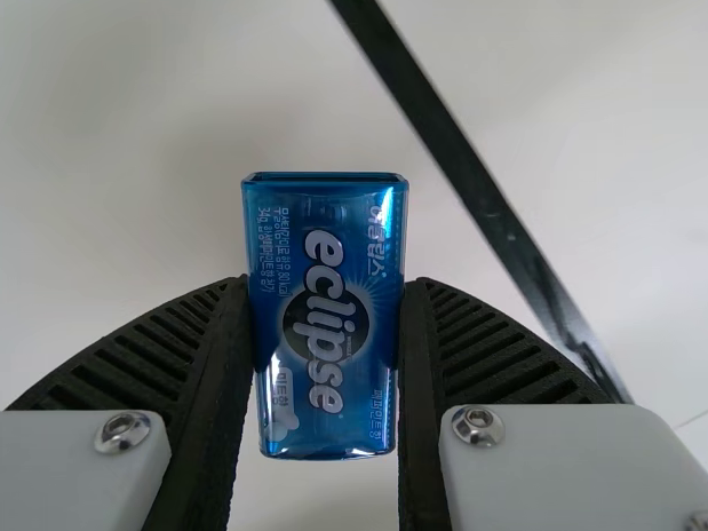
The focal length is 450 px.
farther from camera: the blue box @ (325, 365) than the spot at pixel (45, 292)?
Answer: nope
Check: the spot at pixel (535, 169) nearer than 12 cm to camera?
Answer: nope
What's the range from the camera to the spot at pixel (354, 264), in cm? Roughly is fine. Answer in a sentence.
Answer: Looking through the camera, the spot at pixel (354, 264) is about 10 cm away.
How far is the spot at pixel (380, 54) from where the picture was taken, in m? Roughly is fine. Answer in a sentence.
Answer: The spot at pixel (380, 54) sits 0.21 m from the camera.
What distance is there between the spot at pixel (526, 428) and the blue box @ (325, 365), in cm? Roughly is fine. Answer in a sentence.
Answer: As the crow flies, the spot at pixel (526, 428) to the blue box @ (325, 365) is 6 cm.
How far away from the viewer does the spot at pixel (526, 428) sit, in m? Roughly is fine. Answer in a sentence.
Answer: In this image, the depth of the spot at pixel (526, 428) is roughly 0.06 m.
